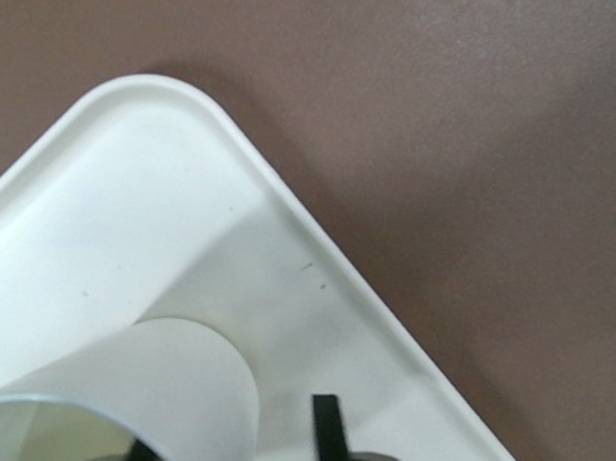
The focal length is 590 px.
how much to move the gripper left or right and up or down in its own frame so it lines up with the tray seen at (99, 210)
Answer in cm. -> The gripper should go 5.0cm left and 5.6cm up.
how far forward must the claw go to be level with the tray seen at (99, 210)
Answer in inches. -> Approximately 1.5in.
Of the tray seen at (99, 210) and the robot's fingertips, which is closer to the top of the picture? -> The tray seen at (99, 210) is nearer the top of the picture than the robot's fingertips.
